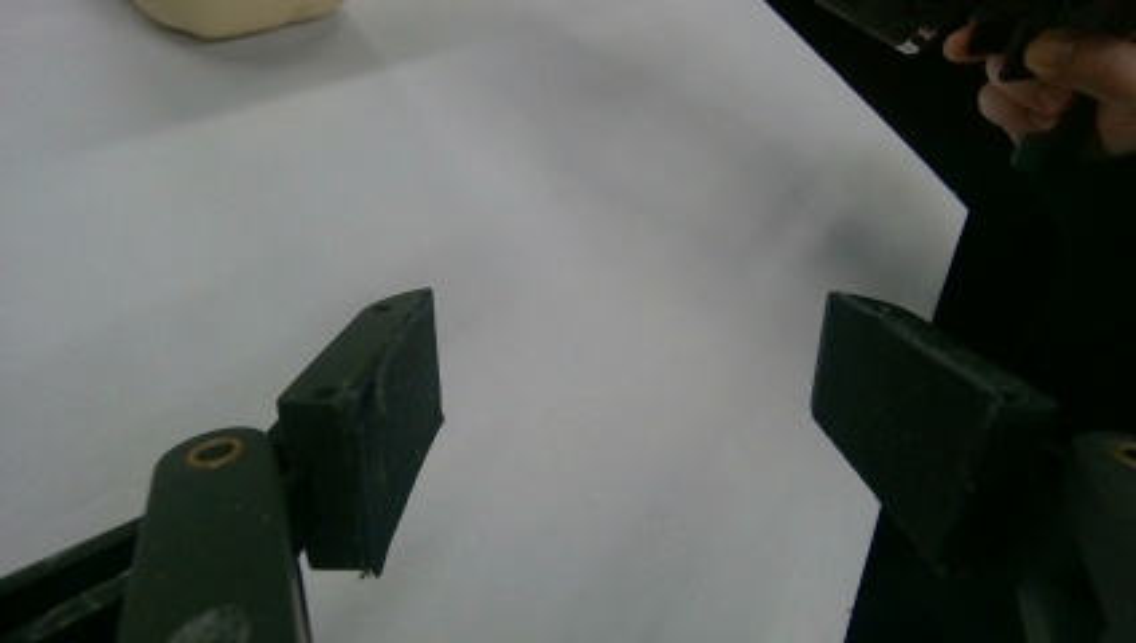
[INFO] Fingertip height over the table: 3.7 inches
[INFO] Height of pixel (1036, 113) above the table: 4.5 inches
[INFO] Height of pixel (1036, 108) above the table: 4.5 inches
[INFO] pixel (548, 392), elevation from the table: 0.0 inches
